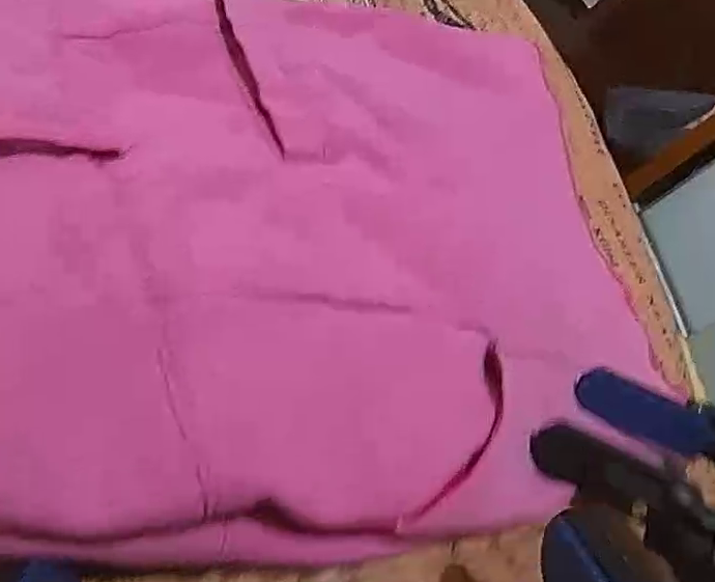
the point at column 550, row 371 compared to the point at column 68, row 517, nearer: point at column 68, row 517
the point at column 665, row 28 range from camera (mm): 1901
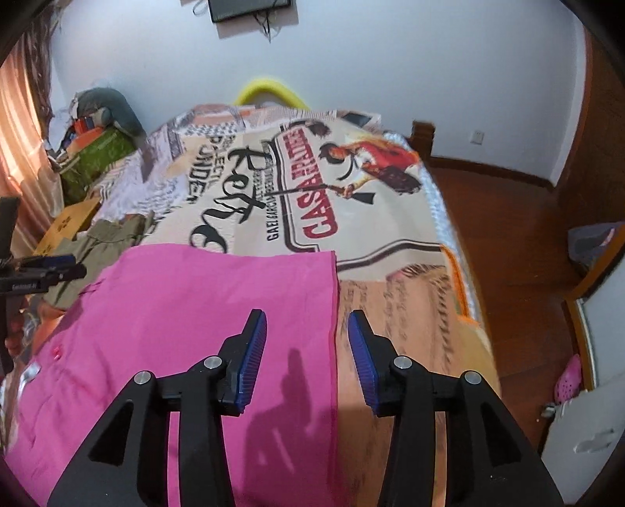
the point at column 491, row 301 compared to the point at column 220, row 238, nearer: point at column 220, row 238
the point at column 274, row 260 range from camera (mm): 226
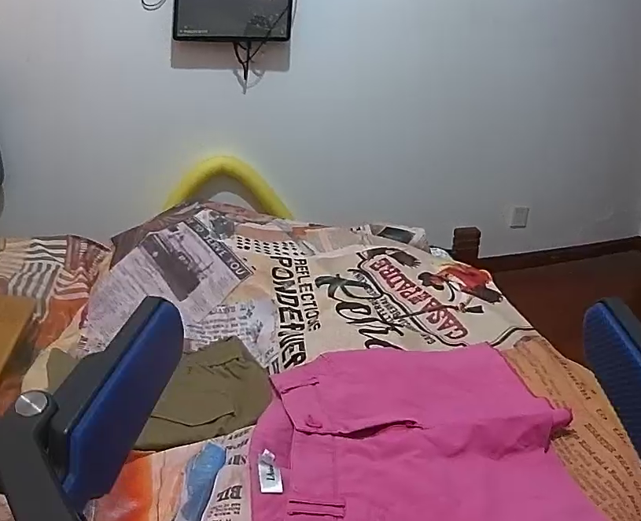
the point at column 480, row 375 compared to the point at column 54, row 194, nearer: point at column 480, row 375
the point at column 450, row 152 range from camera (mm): 1809
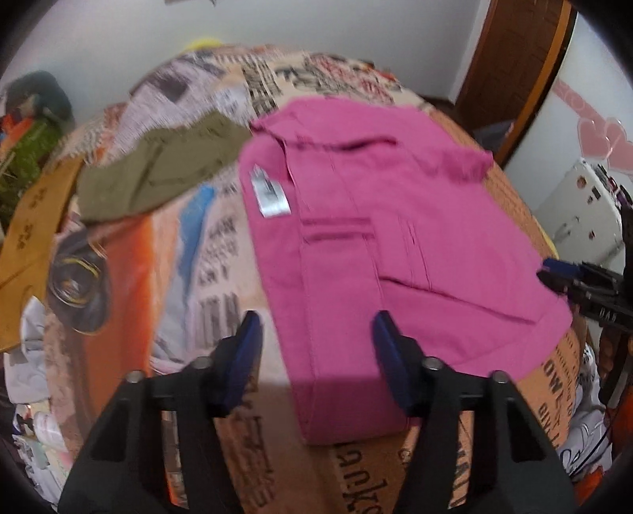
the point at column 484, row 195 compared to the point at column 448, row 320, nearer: point at column 448, row 320
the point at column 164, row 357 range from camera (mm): 133
